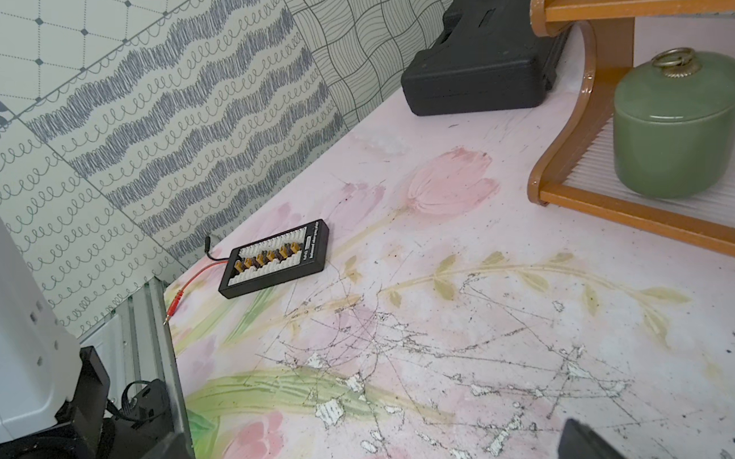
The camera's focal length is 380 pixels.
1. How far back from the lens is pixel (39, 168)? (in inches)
18.8 inches
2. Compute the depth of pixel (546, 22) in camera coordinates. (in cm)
27.6 centimetres
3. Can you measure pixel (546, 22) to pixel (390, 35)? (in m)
0.430 metres
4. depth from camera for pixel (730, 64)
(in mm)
247 millimetres
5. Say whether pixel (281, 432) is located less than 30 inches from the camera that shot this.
yes
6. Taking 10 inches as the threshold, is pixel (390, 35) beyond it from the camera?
yes
